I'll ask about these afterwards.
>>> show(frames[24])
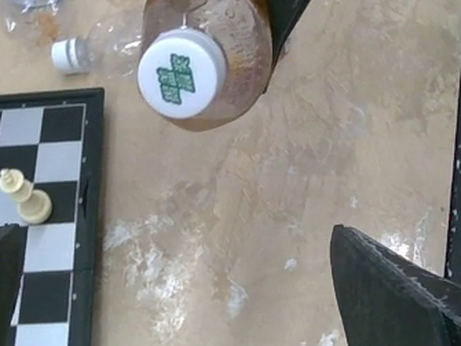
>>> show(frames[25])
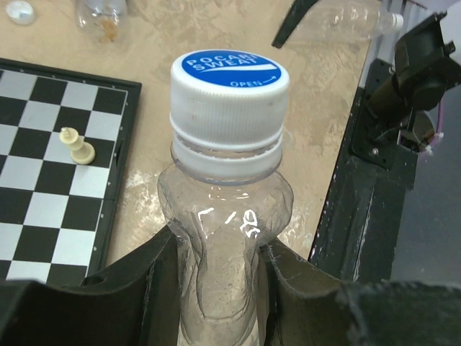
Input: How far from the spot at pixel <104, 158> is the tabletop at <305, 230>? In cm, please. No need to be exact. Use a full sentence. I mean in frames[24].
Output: Between the tabletop at <305, 230> and the spot at pixel <104, 158>, the distance is 17 centimeters.
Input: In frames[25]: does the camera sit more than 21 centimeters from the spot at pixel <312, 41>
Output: yes
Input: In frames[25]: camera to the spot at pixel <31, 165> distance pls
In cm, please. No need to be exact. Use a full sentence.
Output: Measured from the camera, the spot at pixel <31, 165> is 31 centimeters away.
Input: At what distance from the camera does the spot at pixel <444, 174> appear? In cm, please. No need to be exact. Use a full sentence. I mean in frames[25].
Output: The spot at pixel <444, 174> appears at a camera distance of 44 centimeters.
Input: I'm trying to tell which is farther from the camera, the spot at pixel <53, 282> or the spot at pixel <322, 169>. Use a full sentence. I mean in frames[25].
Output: Of the spot at pixel <53, 282> and the spot at pixel <322, 169>, the one with the larger depth is the spot at pixel <322, 169>.
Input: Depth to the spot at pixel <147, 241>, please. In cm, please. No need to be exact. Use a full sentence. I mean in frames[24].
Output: The spot at pixel <147, 241> appears at a camera distance of 41 centimeters.
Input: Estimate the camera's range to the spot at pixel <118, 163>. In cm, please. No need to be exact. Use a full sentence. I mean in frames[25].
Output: The spot at pixel <118, 163> is at a depth of 33 centimeters.
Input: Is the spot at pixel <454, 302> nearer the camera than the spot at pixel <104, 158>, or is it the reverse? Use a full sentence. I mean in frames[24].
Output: Between the spot at pixel <454, 302> and the spot at pixel <104, 158>, the one that comes first in depth is the spot at pixel <454, 302>.
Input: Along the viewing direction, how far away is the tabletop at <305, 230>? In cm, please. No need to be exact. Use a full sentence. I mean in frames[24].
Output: The camera sees the tabletop at <305, 230> at a depth of 41 centimeters.
